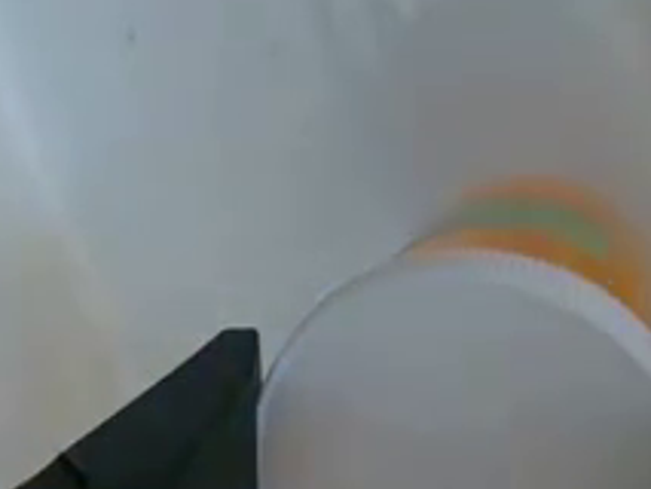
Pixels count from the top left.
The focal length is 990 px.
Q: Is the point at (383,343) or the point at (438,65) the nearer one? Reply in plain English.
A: The point at (383,343), I think.
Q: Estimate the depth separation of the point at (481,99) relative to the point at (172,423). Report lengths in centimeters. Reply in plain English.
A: The point at (481,99) is 10.9 cm farther back.
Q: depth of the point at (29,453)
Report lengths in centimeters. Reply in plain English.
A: 19.3 cm, roughly.
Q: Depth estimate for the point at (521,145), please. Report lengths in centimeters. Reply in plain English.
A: It's 19.2 cm away.
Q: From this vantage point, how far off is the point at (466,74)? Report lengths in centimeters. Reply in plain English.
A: 19.2 cm or so.
